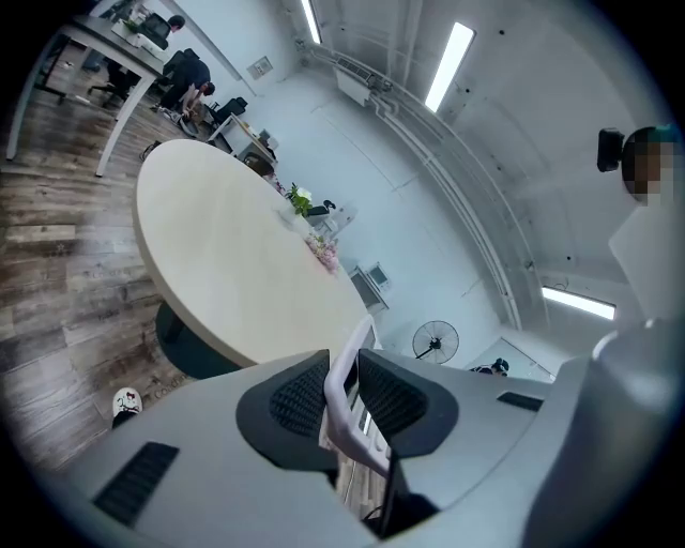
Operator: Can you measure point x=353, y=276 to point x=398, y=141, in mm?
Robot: 2951
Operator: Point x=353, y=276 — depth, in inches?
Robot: 113.3
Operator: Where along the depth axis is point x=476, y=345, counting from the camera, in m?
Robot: 3.076
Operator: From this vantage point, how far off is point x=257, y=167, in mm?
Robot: 2258
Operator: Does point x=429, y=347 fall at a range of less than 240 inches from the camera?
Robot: yes
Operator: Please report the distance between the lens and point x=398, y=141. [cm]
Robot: 270.7
